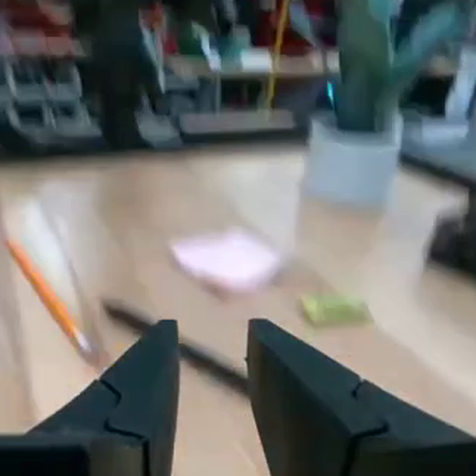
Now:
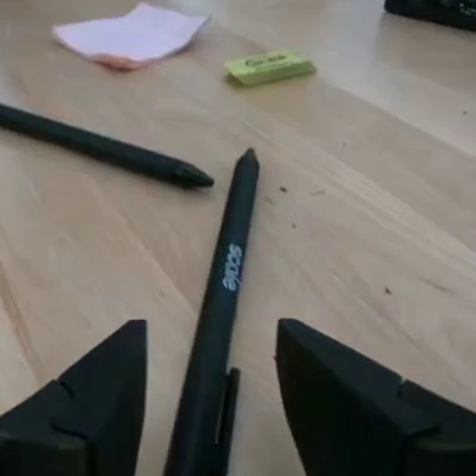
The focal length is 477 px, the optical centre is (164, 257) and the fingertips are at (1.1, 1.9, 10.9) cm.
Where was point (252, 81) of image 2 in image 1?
[320, 322]
